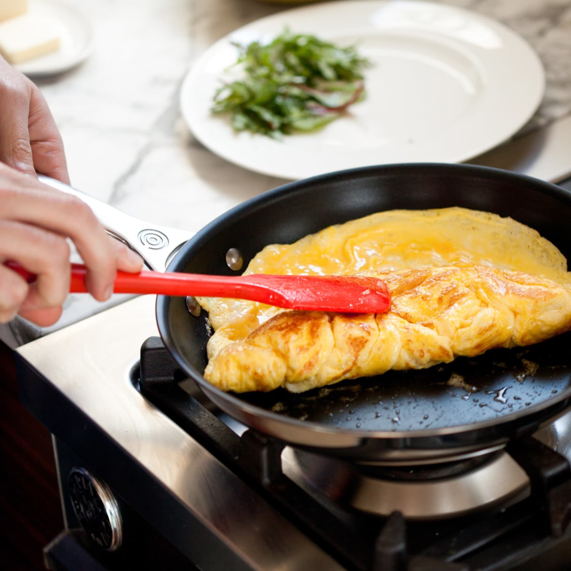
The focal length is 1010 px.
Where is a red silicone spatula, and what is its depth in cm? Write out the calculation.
Pixel: (252, 287)
Edge pixels: (10, 265), (389, 296)
Size in the image = √((389 − 10)² + (296 − 265)²) = 380 px
Physical size ≈ 19.5 cm
Distance = focal length × physical size / size in the image = 1010 × 19.5 / 380 = 51.8 cm
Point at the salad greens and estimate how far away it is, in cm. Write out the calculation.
Pixel: (292, 84)
Edge pixels: (212, 107), (368, 64)
Size in the image = √((368 − 212)² + (107 − 64)²) = 162 px
Physical size ≈ 13.1 cm
Distance = focal length × physical size / size in the image = 1010 × 13.1 / 162 = 81.7 cm
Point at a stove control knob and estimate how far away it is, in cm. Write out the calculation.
Pixel: (95, 509)
Edge pixels: (75, 468), (115, 549)
Size in the image = √((115 − 75)² + (549 − 468)²) = 90 px
Physical size ≈ 5.1 cm
Distance = focal length × physical size / size in the image = 1010 × 5.1 / 90 = 57.2 cm
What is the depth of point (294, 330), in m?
0.534
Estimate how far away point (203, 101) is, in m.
0.811
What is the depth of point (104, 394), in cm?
56.3
